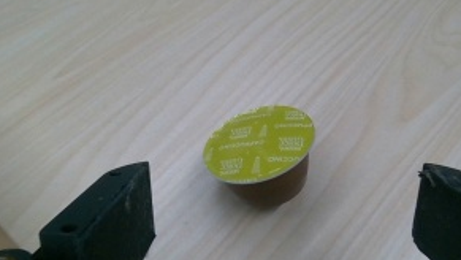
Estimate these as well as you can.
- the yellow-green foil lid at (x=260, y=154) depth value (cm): 15.5
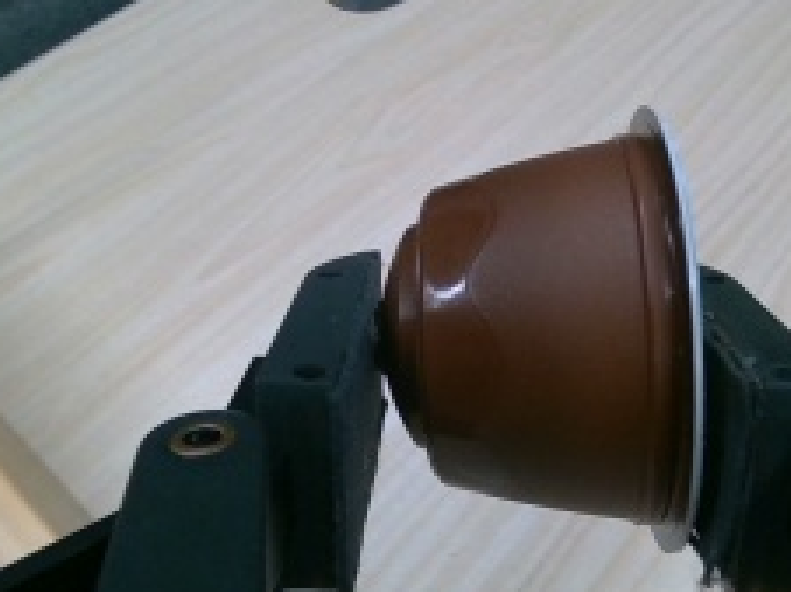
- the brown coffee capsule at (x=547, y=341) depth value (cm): 8.4
